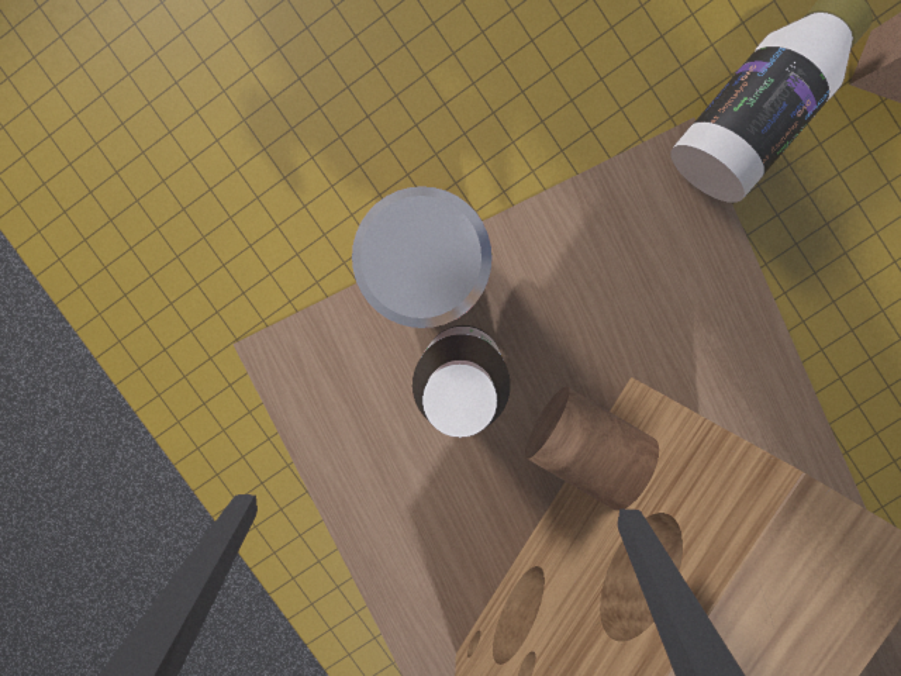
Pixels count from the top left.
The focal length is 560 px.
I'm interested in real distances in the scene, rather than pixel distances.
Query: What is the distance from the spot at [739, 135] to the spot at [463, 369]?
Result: 19cm
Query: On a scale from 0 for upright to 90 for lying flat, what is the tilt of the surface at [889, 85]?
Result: 0°
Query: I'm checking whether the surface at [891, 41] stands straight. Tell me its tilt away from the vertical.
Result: 0°
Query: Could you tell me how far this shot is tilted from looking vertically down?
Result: 5°
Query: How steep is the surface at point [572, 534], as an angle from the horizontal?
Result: 90°
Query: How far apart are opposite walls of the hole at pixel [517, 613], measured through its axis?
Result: 5cm
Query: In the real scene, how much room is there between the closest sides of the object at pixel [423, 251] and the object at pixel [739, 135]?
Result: 12cm
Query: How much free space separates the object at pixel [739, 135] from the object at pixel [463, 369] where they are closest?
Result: 15cm
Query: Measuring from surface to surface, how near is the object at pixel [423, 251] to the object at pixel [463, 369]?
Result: 1cm
